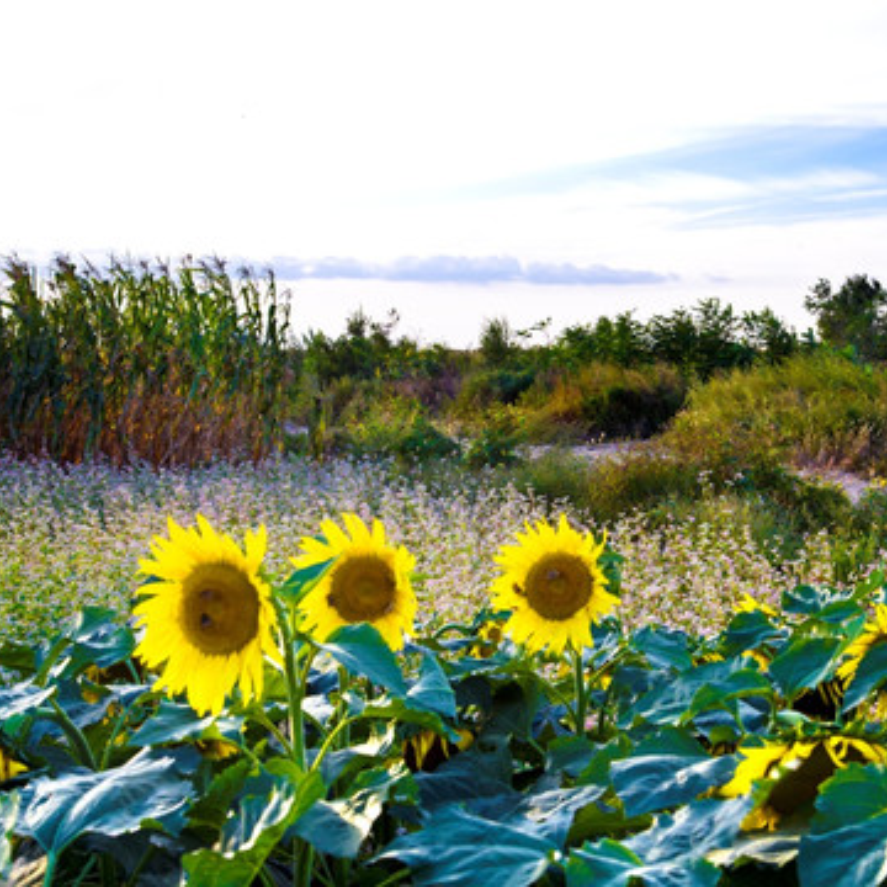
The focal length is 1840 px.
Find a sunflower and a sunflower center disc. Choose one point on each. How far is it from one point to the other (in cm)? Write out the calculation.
Sunflower: at (205, 614), depth ≈ 193.5 cm
Sunflower center disc: at (220, 609), depth ≈ 192.8 cm
Difference across the image ≈ 1.7 cm
Depth difference = 193.5 - 192.8 = 0.7 cm
Total distance = √(difference across the image² + depth difference²) = √(1.7² + 0.7²) = 1.8 cm
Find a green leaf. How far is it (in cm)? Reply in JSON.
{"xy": [104, 801], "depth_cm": 178.8}
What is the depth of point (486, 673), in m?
2.23
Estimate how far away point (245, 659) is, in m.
1.92
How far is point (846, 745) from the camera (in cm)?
179.1
